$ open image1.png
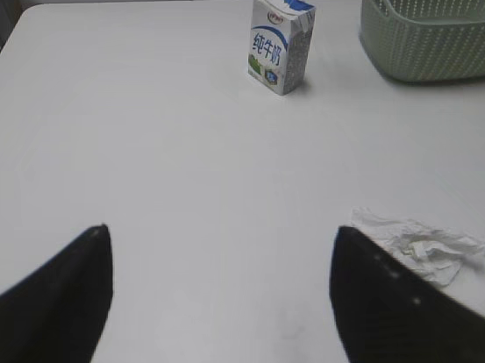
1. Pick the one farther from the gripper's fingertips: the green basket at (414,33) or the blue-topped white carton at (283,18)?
The green basket
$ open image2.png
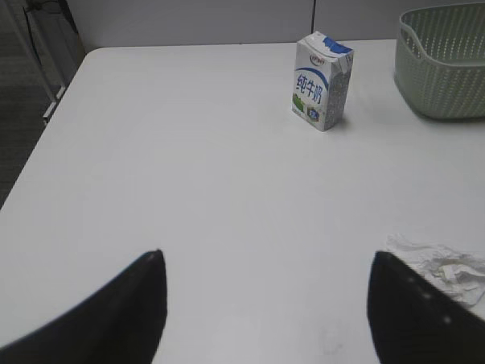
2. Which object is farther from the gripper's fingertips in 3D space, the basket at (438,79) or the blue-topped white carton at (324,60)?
The basket
